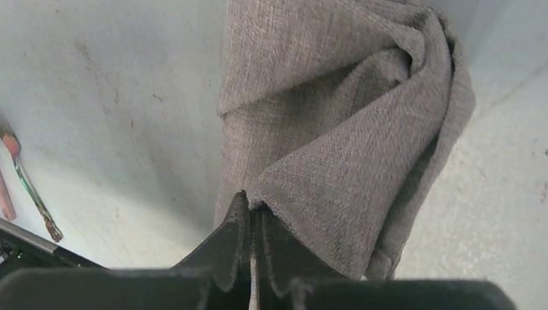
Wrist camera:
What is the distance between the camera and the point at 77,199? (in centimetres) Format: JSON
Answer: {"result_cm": 33.6}
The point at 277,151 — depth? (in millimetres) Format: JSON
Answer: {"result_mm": 168}
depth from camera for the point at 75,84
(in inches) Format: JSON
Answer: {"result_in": 9.2}
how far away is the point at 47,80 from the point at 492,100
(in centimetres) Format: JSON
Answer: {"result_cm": 26.4}
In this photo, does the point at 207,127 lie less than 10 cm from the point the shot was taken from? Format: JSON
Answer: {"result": false}
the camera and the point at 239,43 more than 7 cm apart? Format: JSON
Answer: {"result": true}
